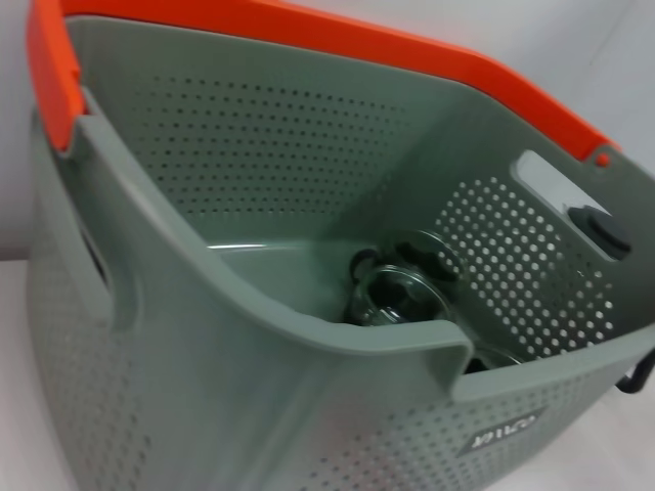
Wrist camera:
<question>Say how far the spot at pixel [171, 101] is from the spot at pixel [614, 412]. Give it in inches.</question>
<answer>17.4 inches</answer>
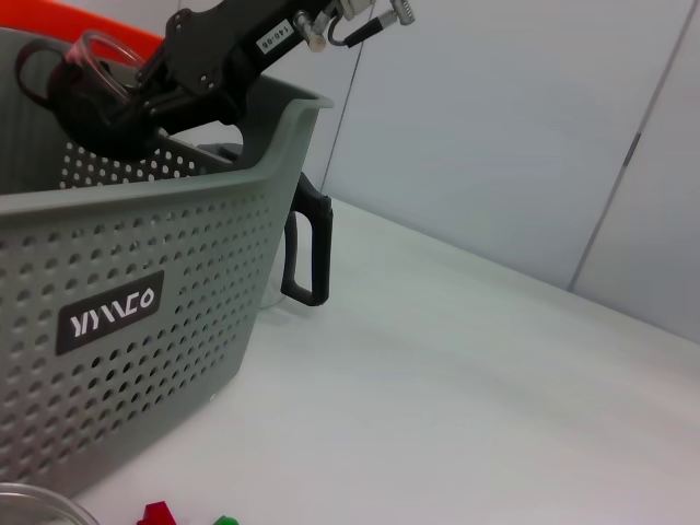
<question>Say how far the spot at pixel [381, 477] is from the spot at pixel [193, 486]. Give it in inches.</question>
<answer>4.4 inches</answer>
